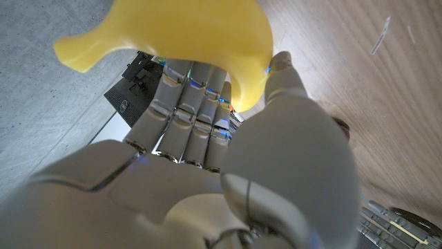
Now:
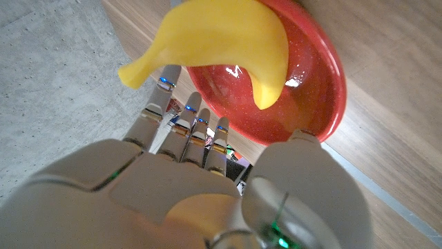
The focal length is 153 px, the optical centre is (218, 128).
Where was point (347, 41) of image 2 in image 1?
out of view
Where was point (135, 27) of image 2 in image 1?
out of view
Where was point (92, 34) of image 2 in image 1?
out of view
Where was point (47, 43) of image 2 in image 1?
out of view
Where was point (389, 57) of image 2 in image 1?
out of view
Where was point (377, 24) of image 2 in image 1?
out of view
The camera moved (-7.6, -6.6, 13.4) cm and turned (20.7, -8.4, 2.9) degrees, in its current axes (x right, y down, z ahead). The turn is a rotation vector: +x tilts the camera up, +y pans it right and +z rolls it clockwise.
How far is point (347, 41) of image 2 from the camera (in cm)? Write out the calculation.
Same point in image 1: out of view, so can't triangulate
Depth ≈ 11.6 cm
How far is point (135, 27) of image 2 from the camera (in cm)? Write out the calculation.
Same point in image 1: out of view, so can't triangulate
Depth ≈ 31.1 cm
